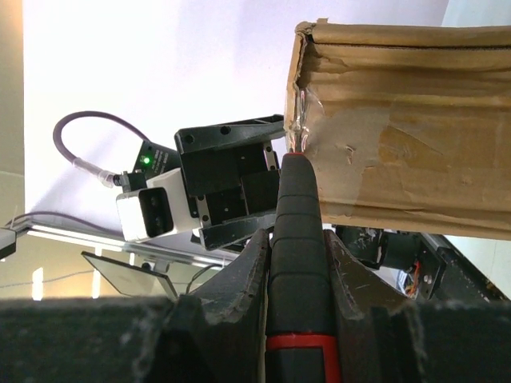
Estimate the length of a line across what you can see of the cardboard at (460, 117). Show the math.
Real size ≈ 12.7 cm
Endpoints: (460, 29), (460, 234)
Size in the image = 234 − 29 = 205 px
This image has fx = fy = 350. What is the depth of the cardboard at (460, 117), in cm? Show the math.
Distance = focal length × real size / size in the image = 350 × 12.7 / 205 = 21.7 cm
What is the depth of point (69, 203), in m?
0.907
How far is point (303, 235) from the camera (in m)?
0.123
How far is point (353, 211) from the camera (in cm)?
24.2
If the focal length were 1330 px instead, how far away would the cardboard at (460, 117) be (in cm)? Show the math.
Distance = focal length × real size / size in the image = 1330 × 12.7 / 205 = 82.4 cm
